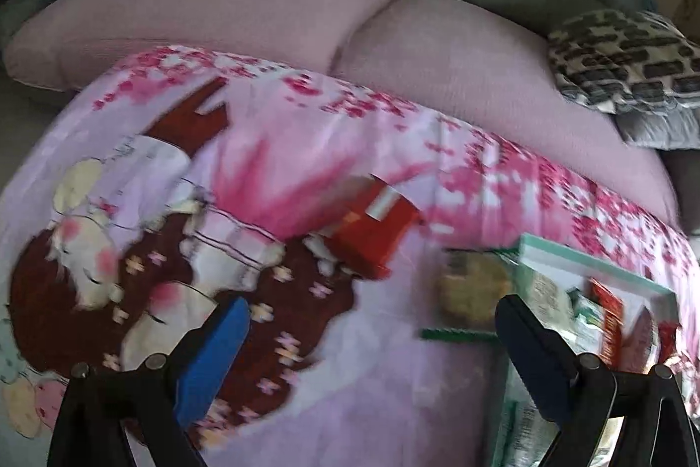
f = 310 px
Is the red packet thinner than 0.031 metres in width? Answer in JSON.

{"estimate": false}

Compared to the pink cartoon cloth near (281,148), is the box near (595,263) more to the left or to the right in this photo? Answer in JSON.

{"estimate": "right"}

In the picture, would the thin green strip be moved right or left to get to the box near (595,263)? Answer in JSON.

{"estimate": "right"}

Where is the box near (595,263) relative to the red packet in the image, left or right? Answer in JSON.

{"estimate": "right"}

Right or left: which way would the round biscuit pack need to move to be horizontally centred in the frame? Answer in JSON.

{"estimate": "left"}

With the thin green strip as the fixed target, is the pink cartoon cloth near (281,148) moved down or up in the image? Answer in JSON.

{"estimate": "down"}

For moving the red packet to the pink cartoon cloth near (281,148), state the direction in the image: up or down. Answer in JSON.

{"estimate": "up"}

